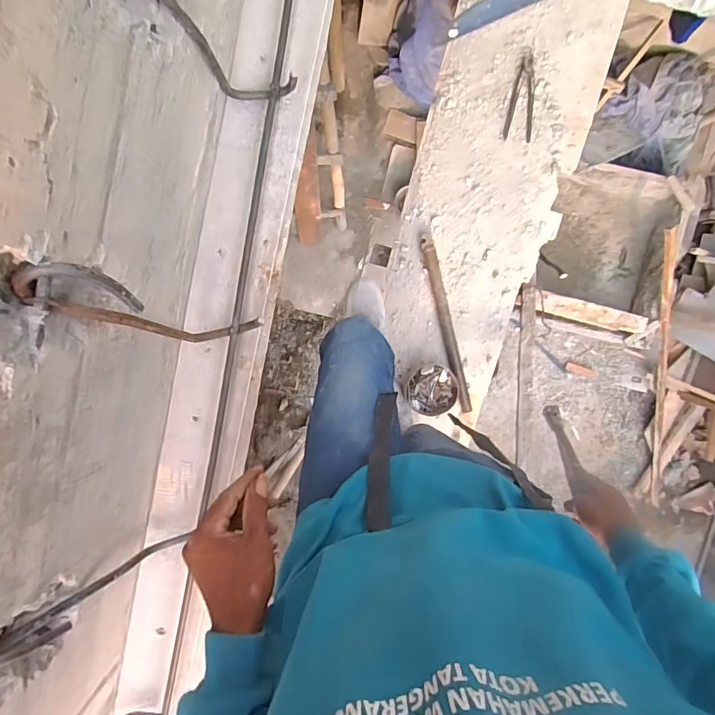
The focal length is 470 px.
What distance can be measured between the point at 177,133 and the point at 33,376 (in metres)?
0.23

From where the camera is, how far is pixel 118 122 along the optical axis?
0.32 meters

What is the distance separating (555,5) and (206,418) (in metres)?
1.22

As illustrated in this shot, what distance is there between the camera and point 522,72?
113.0 cm

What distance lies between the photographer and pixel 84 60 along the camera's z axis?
11.05 inches

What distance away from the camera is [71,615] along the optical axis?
413 millimetres

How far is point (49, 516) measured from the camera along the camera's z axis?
1.148 feet

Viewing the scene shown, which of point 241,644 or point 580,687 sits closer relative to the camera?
point 580,687

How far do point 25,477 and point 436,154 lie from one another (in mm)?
1131

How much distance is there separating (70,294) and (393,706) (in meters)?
0.33

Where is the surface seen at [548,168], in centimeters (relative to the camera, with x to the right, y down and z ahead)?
(46.5, -46.0, 115.8)

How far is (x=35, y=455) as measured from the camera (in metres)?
0.32

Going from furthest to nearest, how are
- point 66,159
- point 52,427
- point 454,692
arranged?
point 52,427
point 66,159
point 454,692

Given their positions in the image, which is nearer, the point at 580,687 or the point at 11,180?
the point at 580,687

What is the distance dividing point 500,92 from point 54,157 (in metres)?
1.14

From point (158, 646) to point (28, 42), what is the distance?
600 millimetres

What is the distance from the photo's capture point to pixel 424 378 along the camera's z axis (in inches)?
47.94

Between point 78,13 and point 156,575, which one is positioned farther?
point 156,575

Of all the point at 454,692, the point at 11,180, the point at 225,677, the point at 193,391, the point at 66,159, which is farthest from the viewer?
the point at 193,391

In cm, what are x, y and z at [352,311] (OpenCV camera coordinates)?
(-1.2, -11.0, 113.1)

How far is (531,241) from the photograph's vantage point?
3.899 feet

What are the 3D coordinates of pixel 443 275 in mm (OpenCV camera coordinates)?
(222, -213, 1224)

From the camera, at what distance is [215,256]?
508 millimetres
